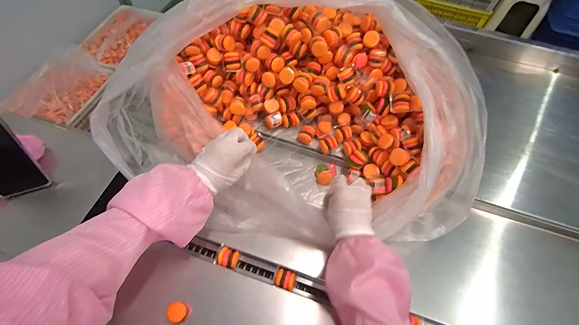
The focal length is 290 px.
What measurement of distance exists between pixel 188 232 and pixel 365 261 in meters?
0.251

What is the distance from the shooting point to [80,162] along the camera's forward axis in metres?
0.574

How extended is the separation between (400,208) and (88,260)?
43.3 cm

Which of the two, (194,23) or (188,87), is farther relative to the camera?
(188,87)

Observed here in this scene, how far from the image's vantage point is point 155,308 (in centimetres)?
46.1

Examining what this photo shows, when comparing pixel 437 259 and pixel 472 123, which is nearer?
pixel 472 123

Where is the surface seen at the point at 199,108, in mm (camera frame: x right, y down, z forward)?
(-154, -92, 496)

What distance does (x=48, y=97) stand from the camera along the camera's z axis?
1.246m

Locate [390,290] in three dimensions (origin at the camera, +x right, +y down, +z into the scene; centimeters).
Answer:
(13.6, 17.3, 39.0)

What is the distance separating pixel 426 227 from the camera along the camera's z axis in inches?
20.96

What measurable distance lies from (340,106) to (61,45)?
1.606 m

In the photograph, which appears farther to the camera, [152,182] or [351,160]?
[351,160]

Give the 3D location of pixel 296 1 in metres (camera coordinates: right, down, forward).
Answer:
(0.012, -0.278, 0.500)

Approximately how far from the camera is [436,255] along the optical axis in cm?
114.0

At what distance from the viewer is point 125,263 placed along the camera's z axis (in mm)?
365

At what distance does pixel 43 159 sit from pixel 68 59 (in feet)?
3.720

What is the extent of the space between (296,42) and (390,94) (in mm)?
202

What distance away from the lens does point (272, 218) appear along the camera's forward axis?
0.508 meters

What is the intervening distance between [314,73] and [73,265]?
0.475m

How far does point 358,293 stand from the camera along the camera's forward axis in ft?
1.216

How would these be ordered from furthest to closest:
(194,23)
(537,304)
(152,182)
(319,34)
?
(537,304)
(319,34)
(194,23)
(152,182)

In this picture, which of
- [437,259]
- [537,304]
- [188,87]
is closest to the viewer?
[188,87]

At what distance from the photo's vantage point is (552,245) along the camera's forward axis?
79.4 cm
